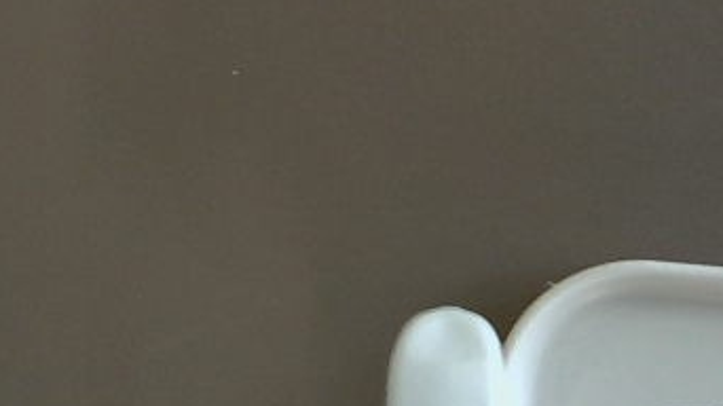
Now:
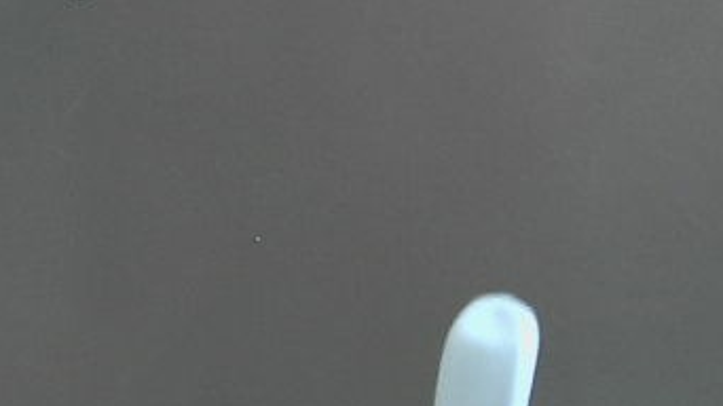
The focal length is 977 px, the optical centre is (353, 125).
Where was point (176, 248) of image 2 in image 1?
out of view
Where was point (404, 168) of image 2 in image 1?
out of view
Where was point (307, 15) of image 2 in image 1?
out of view
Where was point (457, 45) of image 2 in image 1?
out of view
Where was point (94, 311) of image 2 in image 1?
out of view
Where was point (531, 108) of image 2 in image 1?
out of view
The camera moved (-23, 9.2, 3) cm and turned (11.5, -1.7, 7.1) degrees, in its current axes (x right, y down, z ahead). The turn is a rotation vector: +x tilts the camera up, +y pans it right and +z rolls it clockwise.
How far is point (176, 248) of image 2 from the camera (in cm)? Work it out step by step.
In image 1: out of view, so can't triangulate
Estimated depth ≈ 27.4 cm
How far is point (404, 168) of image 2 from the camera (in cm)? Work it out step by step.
In image 1: out of view, so can't triangulate
Estimated depth ≈ 26.3 cm
